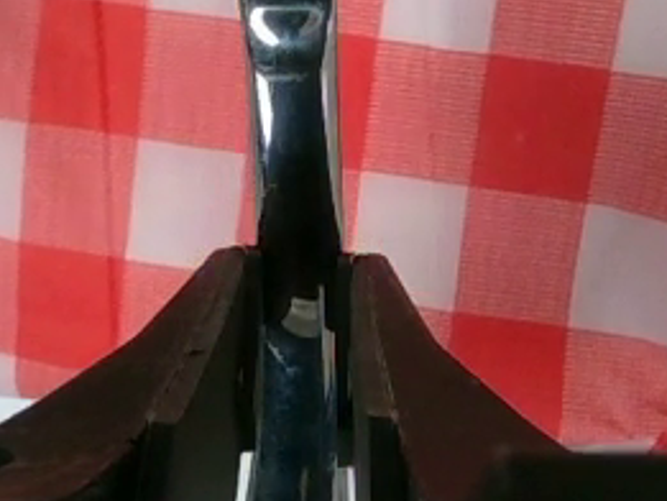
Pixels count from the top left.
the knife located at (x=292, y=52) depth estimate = 5 inches.
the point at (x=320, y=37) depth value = 5 inches.
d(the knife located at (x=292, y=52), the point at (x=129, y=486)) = 3 inches.
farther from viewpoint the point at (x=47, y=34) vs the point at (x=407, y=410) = The point at (x=47, y=34).
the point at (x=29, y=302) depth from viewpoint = 11 inches.
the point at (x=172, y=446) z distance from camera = 3 inches.
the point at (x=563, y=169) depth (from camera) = 10 inches.
